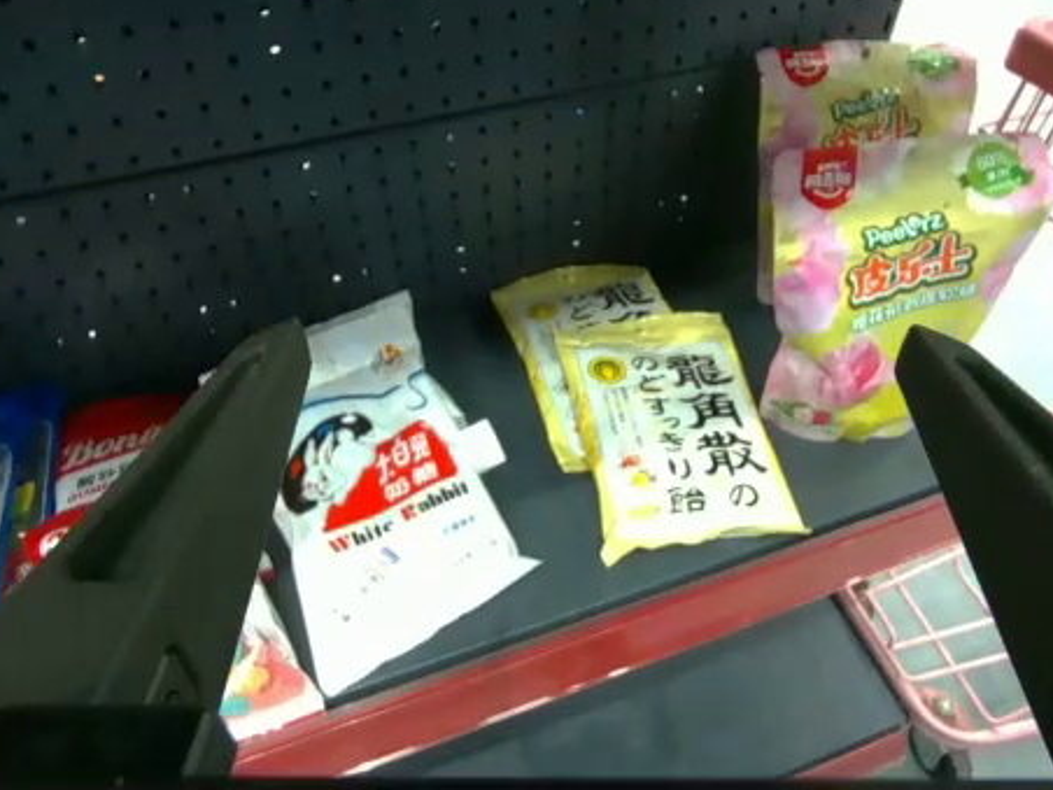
**Question:** how wide the yellow lozenge packet @ [688, 474] is? In millimetres, please.
**Answer:** 121

**Question:** How far off is the yellow lozenge packet @ [688, 474] from whoever took this picture? In millimetres, please.
**Answer:** 483

